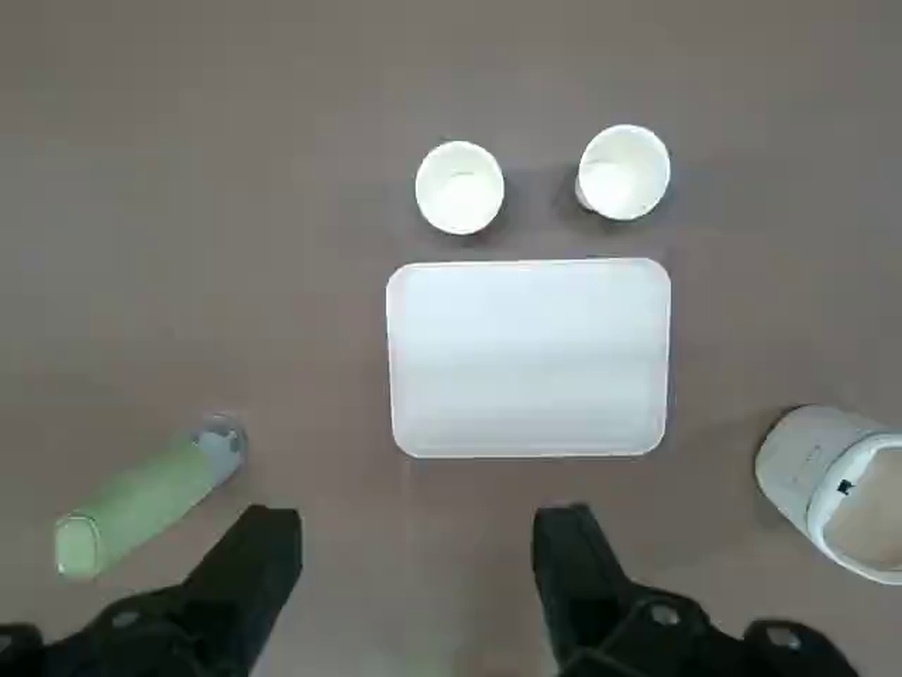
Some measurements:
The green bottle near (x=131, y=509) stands 20.2 centimeters high.
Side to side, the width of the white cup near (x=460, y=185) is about 7.9 centimeters.
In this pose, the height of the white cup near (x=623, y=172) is 10.0 centimeters.
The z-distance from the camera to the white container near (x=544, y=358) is 60.5 centimeters.
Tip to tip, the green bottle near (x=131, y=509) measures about 22.1 centimeters.
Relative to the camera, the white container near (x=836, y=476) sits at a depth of 48.0 centimeters.
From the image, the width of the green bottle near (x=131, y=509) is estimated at 6.5 centimeters.
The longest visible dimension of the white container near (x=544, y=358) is 30.7 centimeters.
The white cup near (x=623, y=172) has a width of 7.8 centimeters.
